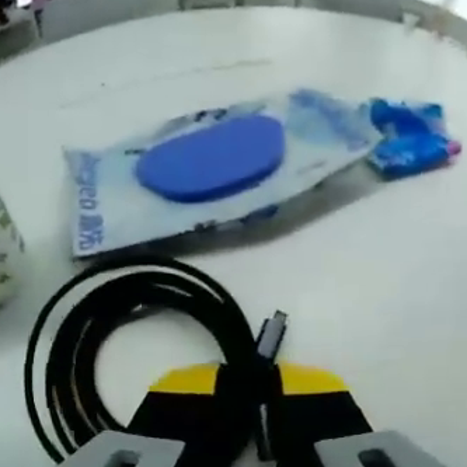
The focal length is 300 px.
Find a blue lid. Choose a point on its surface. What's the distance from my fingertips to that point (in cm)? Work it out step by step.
Where the fingertips would meet: at (233, 352), depth ~ 12.4 cm
Blue lid: at (216, 161), depth ~ 19.3 cm
Forward = object depth - fingertip depth = 19.3 - 12.4 = 6.9 cm
Right of the fingertips ~ -1.2 cm
Down from the fingertips ~ -10.1 cm
Straight-line distance = sqrt(forward**2 + right**2 + down**2) = sqrt(6.9**2 + (-1.2)**2 + (-10.1)**2) = 12.3 cm
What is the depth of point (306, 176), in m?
0.181
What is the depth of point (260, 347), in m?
0.124
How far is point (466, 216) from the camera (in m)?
0.195
